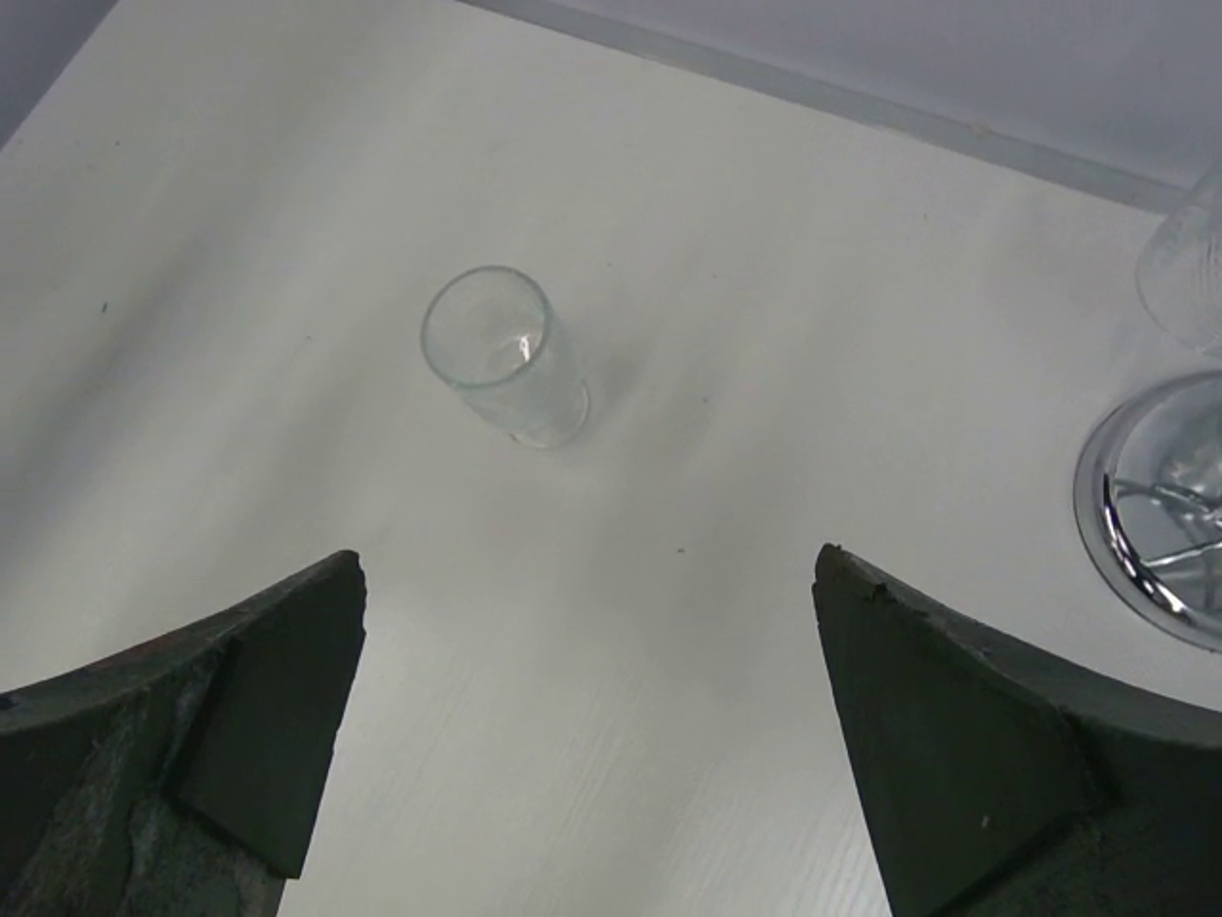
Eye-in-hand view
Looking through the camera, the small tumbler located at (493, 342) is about 17in away.
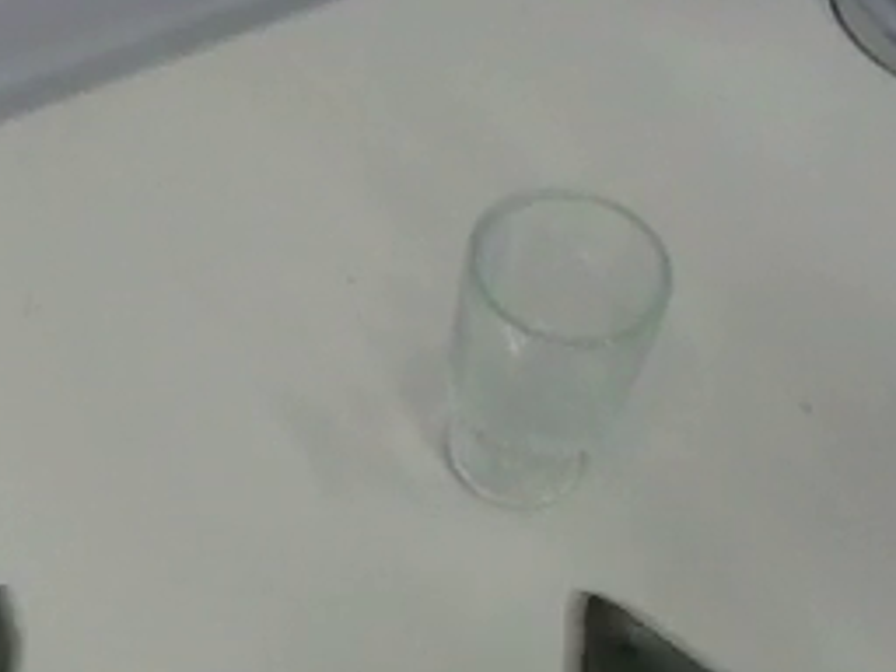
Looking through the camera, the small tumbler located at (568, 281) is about 19in away.
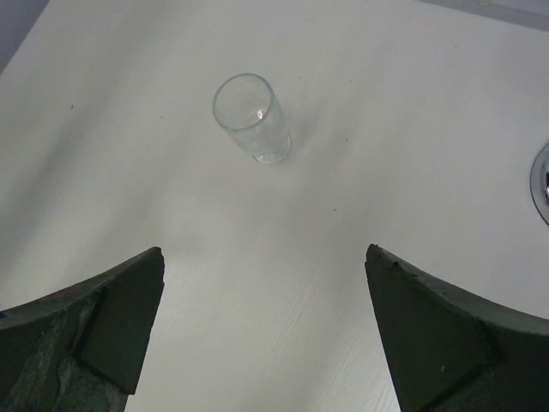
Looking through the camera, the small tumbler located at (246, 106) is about 15in away.
